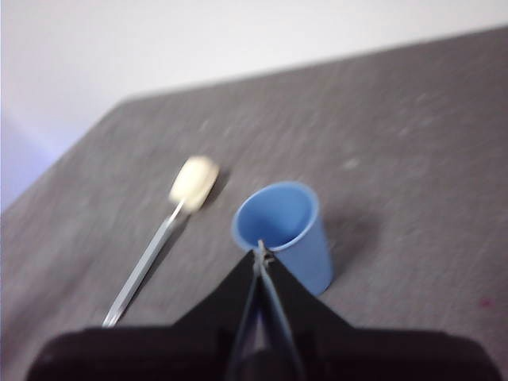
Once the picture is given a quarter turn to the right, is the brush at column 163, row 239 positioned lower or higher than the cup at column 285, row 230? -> higher
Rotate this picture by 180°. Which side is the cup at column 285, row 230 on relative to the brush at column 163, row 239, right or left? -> left
